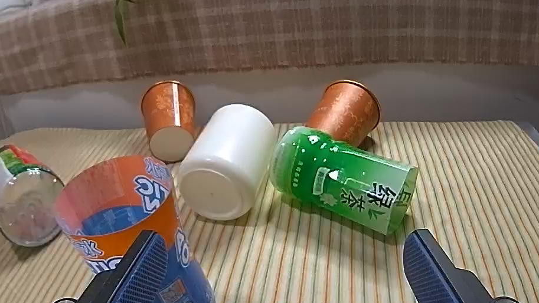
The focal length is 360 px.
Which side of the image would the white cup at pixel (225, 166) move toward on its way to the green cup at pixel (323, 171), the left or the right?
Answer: Right
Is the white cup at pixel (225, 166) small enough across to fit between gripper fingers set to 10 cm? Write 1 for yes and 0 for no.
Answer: 1
